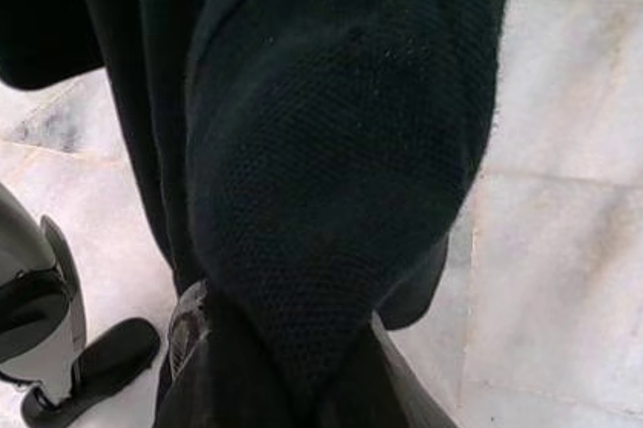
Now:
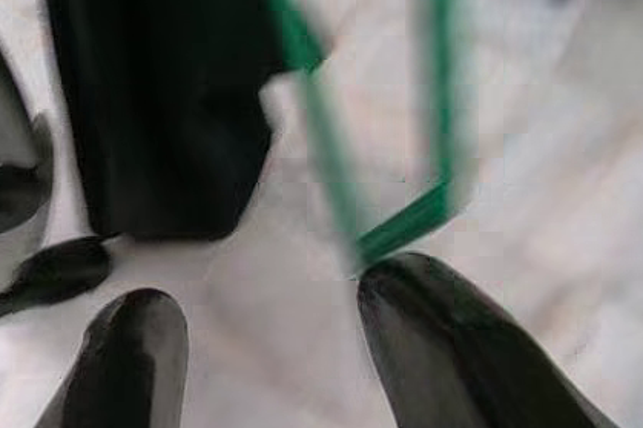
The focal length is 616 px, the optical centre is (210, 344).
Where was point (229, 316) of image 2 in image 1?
hidden
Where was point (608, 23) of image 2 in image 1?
out of view
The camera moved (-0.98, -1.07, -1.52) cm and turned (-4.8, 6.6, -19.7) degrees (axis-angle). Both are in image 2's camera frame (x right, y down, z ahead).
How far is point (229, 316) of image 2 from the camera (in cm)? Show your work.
Match in image 1: hidden, so can't triangulate
Depth by eye ≈ 73.4 cm
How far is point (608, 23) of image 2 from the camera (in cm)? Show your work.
Match in image 1: out of view, so can't triangulate
Depth by eye ≈ 89.1 cm
